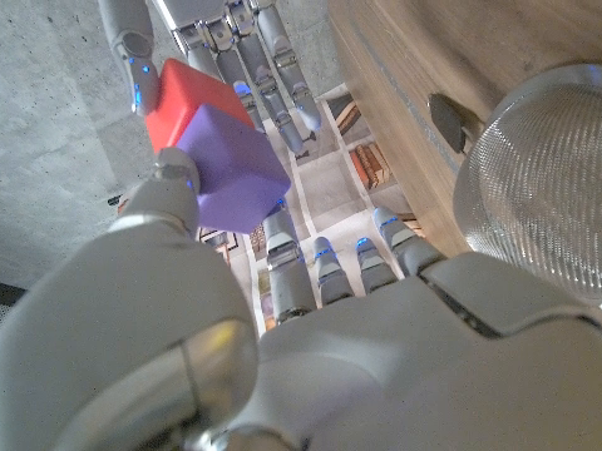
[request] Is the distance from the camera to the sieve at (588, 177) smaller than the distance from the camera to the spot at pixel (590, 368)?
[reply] No.
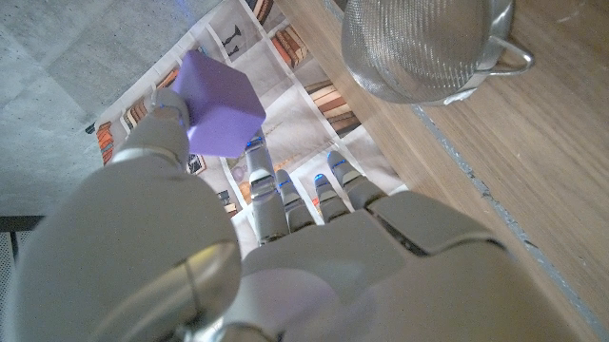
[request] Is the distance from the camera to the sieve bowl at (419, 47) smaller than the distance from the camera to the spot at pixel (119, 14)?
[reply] Yes.
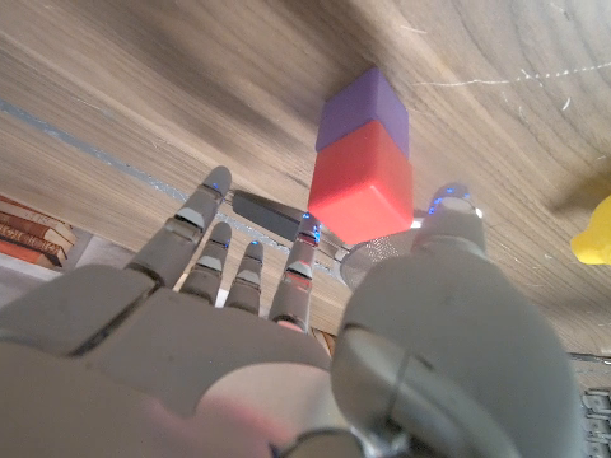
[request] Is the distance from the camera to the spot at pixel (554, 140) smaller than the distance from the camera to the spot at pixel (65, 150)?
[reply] Yes.
